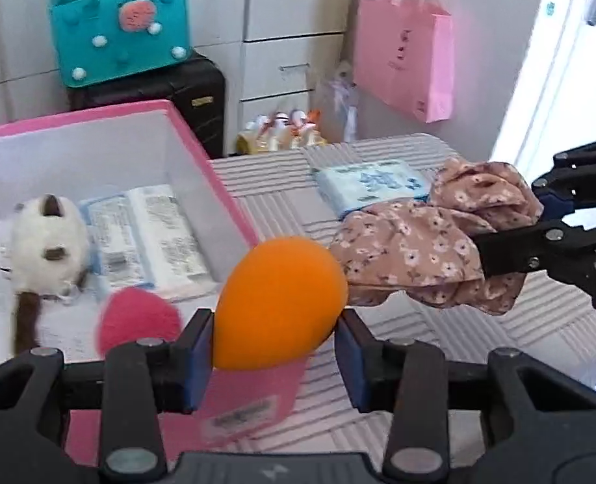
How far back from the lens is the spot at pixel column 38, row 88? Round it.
about 1.02 metres
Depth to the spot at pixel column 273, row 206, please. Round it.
about 0.51 metres
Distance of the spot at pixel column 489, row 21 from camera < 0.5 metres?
no
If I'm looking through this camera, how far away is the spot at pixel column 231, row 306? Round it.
about 0.14 metres
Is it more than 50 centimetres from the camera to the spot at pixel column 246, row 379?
no
